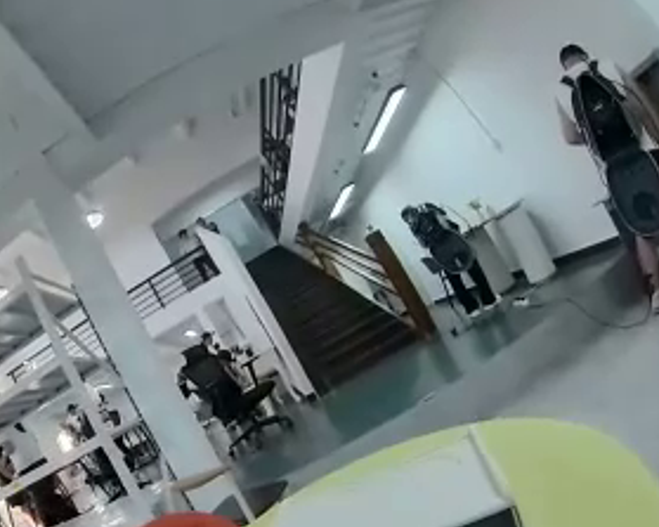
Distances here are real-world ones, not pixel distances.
Question: what is distance between pixel 480,256 and pixel 166,109
Tell me briefly.
Answer: About 3.32 m apart.

Question: What depth would a depth sensor at the camera report for pixel 166,109? Tell me briefly.
Answer: Roughly 2.19 m from the viewpoint.

Question: Between pixel 232,218 and pixel 253,421, how far is it? Answer in a sentence.
Answer: It's about 3.67 m.

Question: How far do you reckon pixel 168,428 is from pixel 485,360? Tell me briefly.
Answer: Close to 1.96 m.

Question: i need the depth for pixel 168,428
Answer in a sentence.
Answer: It's 1.64 m away.

Question: What's the depth of pixel 480,256 in this frame? Tell me briefly.
Answer: Roughly 4.05 m from the viewpoint.

